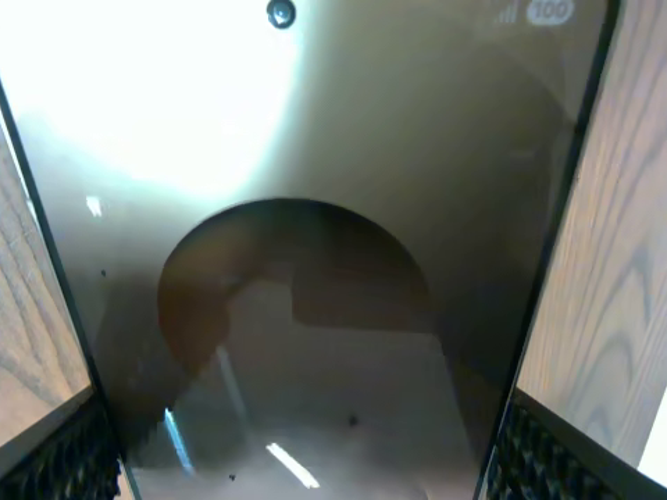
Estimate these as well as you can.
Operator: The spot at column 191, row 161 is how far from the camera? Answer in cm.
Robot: Close to 6.1 cm.
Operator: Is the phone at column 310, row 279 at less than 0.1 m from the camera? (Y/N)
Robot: Y.
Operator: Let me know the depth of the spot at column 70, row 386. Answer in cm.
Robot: The spot at column 70, row 386 sits about 24.1 cm away.
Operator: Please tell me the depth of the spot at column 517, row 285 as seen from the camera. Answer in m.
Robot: Looks like 0.074 m.
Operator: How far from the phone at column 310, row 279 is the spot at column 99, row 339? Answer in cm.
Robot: About 3.9 cm.
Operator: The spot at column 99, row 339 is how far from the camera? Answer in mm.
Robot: Roughly 76 mm from the viewpoint.
